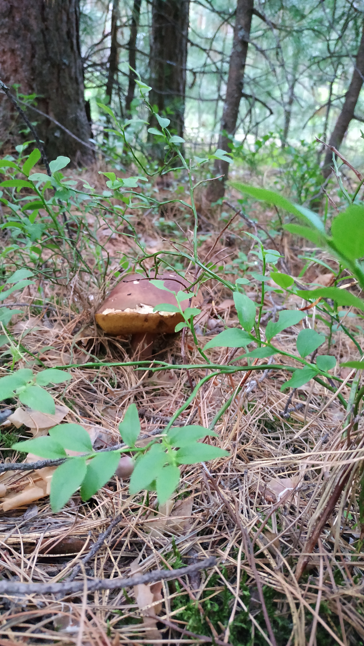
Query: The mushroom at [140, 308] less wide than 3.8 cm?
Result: Nope
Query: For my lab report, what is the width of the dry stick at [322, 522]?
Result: 0.3 cm
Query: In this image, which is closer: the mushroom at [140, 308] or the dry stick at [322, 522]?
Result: The dry stick
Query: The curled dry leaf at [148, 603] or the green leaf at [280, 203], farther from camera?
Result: The curled dry leaf
